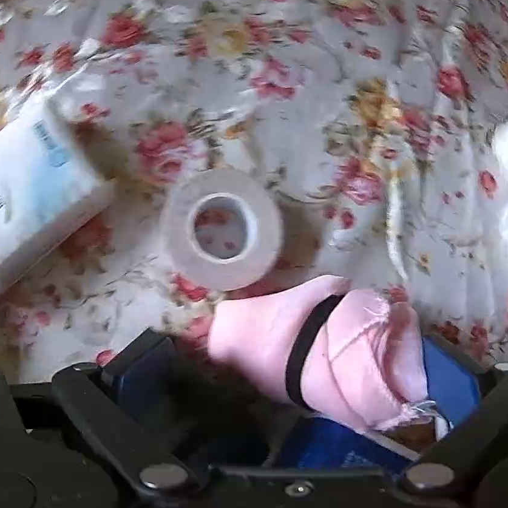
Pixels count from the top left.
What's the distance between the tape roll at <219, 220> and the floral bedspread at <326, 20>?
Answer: 0.131 m
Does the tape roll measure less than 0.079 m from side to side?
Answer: yes
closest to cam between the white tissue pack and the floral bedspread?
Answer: the white tissue pack
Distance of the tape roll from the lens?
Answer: 0.186 m
